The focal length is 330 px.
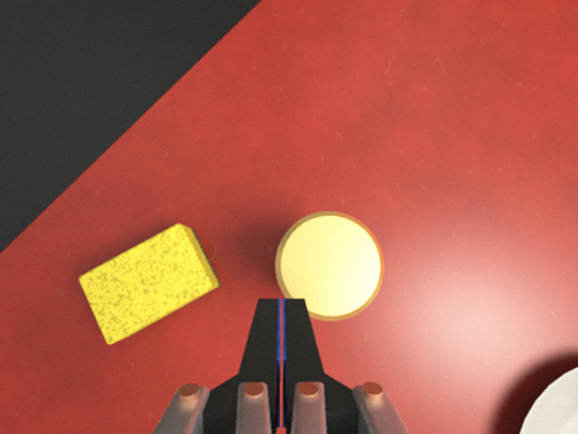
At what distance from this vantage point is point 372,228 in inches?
13.09

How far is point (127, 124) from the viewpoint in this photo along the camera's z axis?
1.126 m

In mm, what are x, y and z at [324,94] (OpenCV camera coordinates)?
(39, -133, 356)

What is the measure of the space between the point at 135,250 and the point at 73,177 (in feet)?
3.307

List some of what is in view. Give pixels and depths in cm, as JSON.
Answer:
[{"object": "sponge", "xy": [148, 282], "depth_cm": 28.9}, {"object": "can", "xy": [330, 265], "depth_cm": 21.8}]

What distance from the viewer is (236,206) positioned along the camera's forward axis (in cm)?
33.7

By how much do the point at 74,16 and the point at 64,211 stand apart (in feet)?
4.097

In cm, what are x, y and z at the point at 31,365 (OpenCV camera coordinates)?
(-24.8, 14.3, 31.4)

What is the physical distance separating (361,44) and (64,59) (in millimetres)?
1249

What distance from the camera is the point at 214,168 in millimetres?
344

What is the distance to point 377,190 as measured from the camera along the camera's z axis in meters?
0.339

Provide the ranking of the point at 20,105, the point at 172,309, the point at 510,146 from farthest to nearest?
1. the point at 20,105
2. the point at 510,146
3. the point at 172,309

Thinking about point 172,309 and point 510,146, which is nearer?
point 172,309

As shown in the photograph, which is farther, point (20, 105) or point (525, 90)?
point (20, 105)

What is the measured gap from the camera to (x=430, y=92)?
1.165ft

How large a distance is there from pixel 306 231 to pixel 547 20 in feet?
1.281

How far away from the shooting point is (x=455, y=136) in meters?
0.347

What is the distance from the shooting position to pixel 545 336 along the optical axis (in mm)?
315
